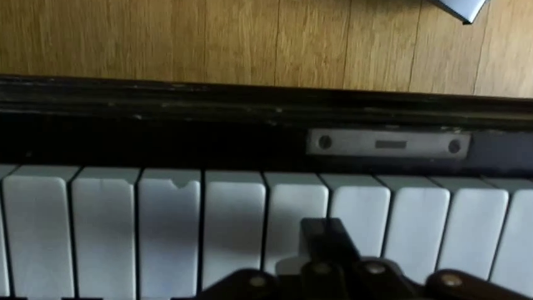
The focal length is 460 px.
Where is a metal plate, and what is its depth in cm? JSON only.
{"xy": [389, 144], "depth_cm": 18.7}
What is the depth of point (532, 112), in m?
0.211
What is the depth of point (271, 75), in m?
0.894
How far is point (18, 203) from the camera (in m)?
0.162
